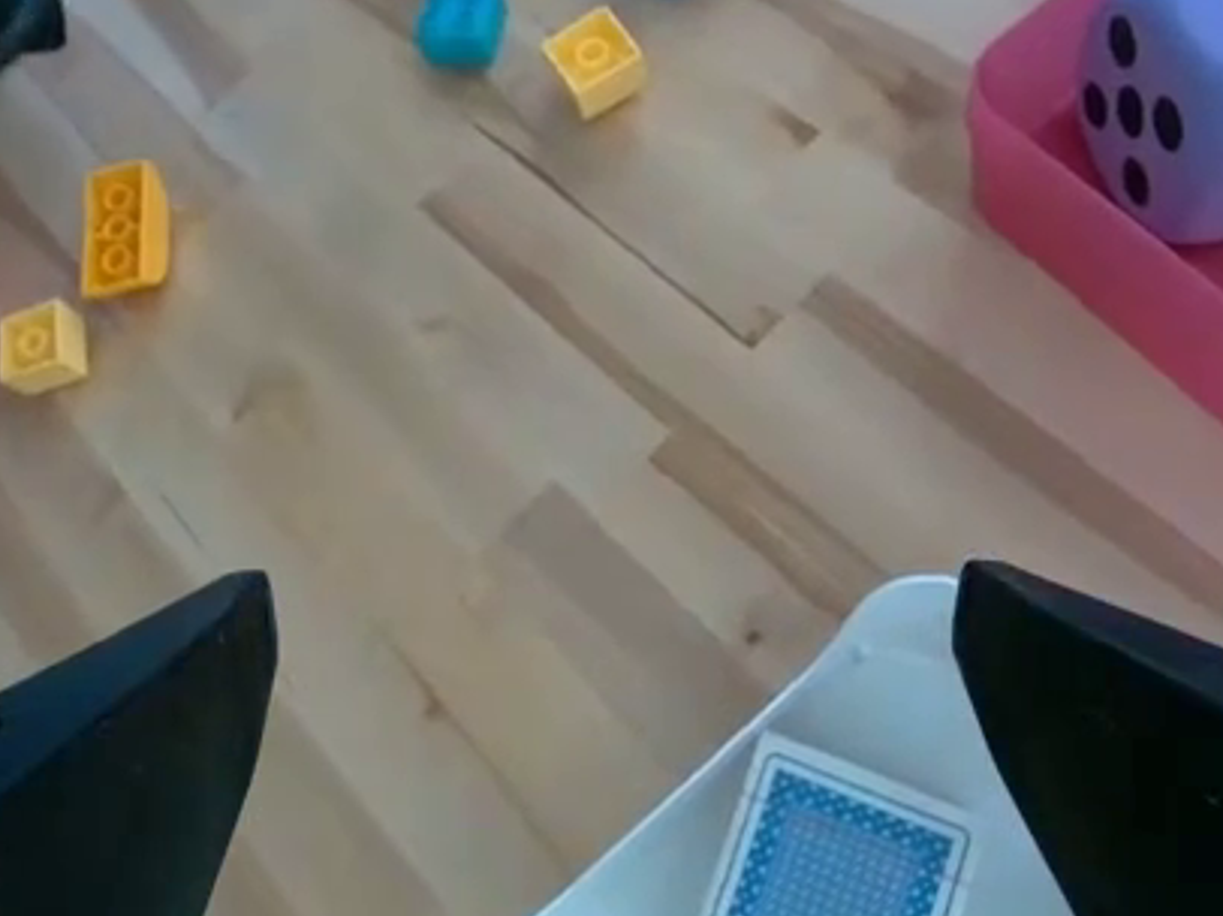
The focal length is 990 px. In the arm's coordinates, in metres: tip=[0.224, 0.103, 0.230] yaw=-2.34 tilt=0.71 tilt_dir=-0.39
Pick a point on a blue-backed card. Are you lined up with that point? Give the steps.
Blue-backed card: at (829, 890)
Spot straight below the gripper: (780, 697)
Error right in the picture ≈ 0.010 m
Error up in the picture ≈ -0.053 m
Picture right, in the arm's axes = (cos(yaw), sin(yaw)) = (cos(-2.34), sin(-2.34)) = (-0.696, -0.718)
Picture up, in the arm's axes = (-sin(yaw), cos(yaw)) = (0.718, -0.696)
Move = error right × picture right + error up × picture up = 0.010 × (-0.696, -0.718) + (-0.053) × (0.718, -0.696) = (-0.045, 0.030) m
Goal = tip + move = (0.224, 0.103) + (-0.045, 0.030) = (0.179, 0.133) m
Distance to move = √((-0.045)² + 0.030²) = 0.054 m
Lined up (within 0.02 m)? 0.054 ≥ 0.02, so no
